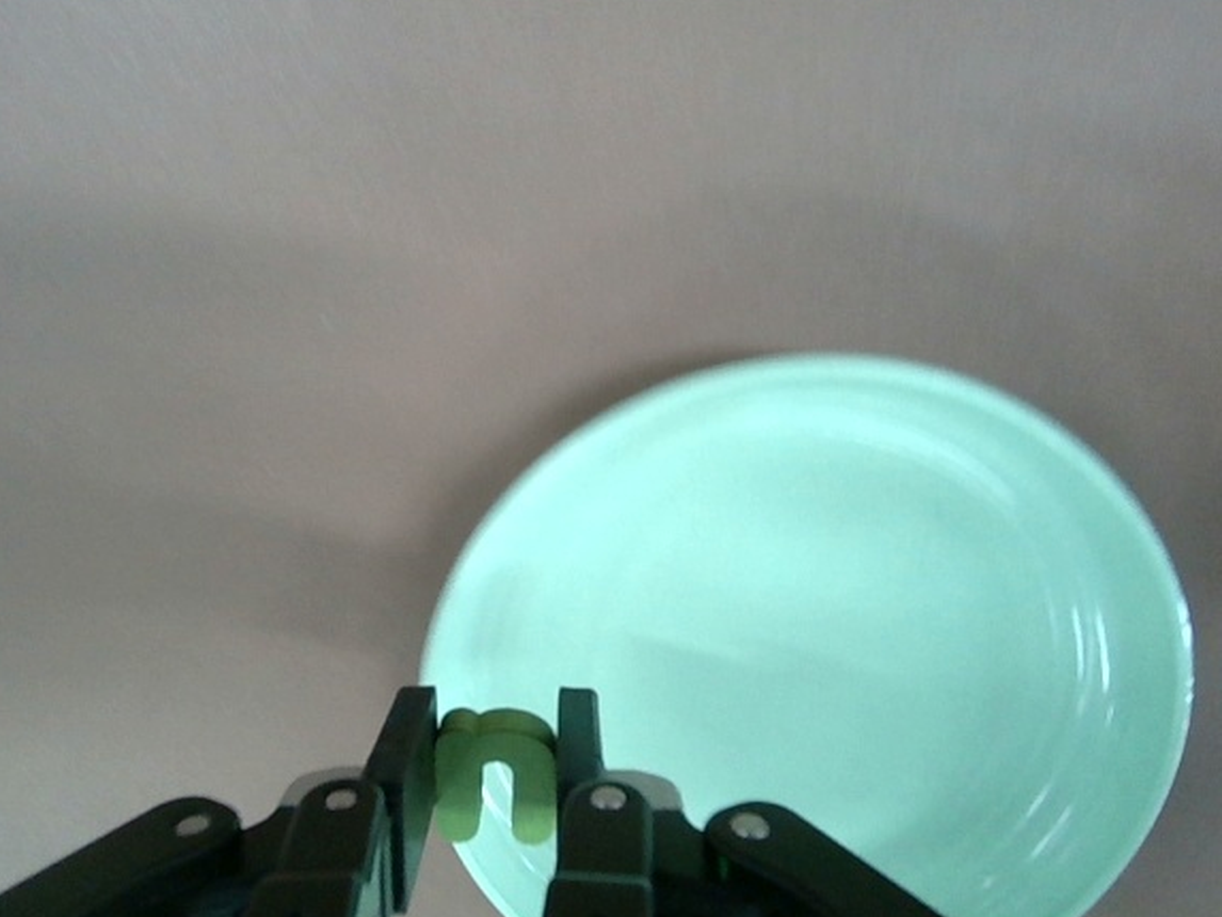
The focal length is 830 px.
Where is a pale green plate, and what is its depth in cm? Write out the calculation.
Pixel: (849, 593)
Opposite edges: (532, 470), (1180, 750)
Size in pixels = √((1180 - 532)² + (750 - 470)²) = 706 px
Actual size ≈ 18.2 cm
Distance = focal length × actual size / size in pixels = 830 × 18.2 / 706 = 21.4 cm
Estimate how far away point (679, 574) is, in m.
0.230
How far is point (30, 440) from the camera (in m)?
0.233
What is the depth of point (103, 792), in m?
0.263
